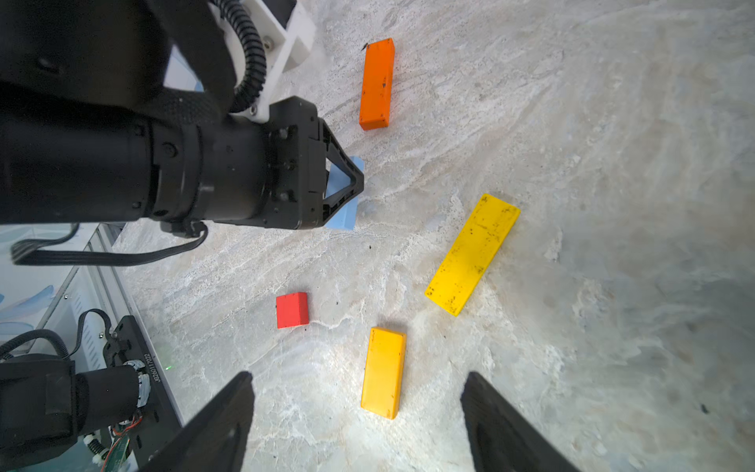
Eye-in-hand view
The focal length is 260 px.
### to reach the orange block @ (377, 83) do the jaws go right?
yes

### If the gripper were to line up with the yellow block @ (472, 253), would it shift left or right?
right

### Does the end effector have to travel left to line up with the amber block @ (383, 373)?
no

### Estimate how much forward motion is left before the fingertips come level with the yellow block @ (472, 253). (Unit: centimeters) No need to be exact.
12 centimeters

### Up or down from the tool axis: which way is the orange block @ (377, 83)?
up

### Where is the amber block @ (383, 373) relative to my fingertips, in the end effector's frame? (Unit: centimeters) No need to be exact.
right by 2 centimeters; down by 10 centimeters; forward by 8 centimeters

